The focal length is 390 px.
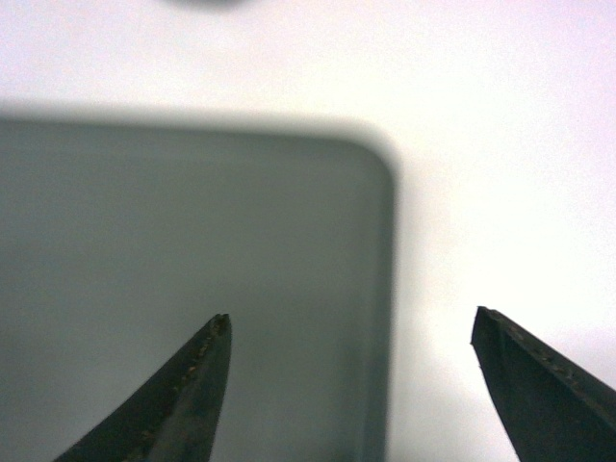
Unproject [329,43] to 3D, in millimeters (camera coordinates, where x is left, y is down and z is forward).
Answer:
(-9, -122, 242)

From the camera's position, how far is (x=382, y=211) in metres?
0.212

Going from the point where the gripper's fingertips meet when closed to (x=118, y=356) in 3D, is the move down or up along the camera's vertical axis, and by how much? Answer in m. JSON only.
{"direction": "down", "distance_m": 0.038}

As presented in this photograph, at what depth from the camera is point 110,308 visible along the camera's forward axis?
199mm

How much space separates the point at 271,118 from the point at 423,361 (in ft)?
0.495

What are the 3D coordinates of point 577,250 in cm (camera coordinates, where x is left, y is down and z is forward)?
(-14.2, 0.7, 20.9)

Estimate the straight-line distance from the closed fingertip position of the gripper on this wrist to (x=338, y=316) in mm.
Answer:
98

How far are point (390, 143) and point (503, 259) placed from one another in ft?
0.294

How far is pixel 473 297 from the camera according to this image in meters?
0.195

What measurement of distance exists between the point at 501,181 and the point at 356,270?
0.099m

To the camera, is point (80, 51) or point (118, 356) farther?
point (80, 51)

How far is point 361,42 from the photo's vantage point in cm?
23.9

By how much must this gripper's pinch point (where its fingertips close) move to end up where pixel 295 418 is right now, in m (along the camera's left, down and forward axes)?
(0.019, 0.062, 0.081)

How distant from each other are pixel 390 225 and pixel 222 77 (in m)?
0.137

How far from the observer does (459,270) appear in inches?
7.89

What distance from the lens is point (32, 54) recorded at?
10.22 inches

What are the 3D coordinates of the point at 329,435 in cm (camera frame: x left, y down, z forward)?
(-0.7, 9.1, 17.8)

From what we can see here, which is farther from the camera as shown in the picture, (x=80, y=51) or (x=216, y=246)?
(x=80, y=51)

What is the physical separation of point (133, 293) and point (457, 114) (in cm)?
20.9

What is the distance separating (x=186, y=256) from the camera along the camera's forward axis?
0.207 m

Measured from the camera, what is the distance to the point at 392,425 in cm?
17.7

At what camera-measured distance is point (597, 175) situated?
221mm

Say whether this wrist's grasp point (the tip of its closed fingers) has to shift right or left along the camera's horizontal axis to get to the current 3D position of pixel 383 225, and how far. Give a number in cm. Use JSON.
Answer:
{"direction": "right", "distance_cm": 2.8}

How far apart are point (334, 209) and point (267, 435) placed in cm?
11.7

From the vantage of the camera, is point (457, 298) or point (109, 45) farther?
point (109, 45)
